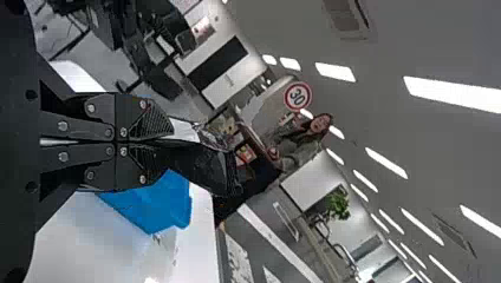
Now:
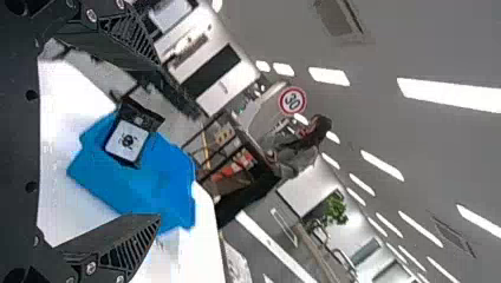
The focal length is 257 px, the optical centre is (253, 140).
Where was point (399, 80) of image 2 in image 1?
[406, 79]
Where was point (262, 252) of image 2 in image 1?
[263, 245]
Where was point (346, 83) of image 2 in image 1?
[352, 79]
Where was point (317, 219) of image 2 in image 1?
[319, 214]
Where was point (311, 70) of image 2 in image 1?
[318, 65]
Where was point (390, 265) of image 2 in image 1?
[391, 262]
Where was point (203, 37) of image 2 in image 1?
[210, 28]
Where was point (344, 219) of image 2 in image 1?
[346, 215]
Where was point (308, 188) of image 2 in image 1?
[312, 182]
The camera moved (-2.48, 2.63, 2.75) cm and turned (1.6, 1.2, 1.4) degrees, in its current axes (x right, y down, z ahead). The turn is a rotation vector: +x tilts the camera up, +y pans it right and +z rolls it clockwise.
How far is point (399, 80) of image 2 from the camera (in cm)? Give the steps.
Same point in image 1: (406, 79)
Lens distortion: small
Without the rotation = (406, 79) rotated by (-1.6, -1.2, -1.4) degrees = (396, 84)
Disparity in y = 84 - 80 = 4 px, too small to triangulate
Depth by eye ≈ 289.8 cm
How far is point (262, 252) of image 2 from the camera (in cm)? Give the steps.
Same point in image 1: (263, 245)
Lens distortion: small
Without the rotation = (263, 245) rotated by (-1.6, -1.2, -1.4) degrees = (260, 253)
Disparity in x = 260 - 262 = -2 px, too small to triangulate
Depth by eye ≈ 371.5 cm
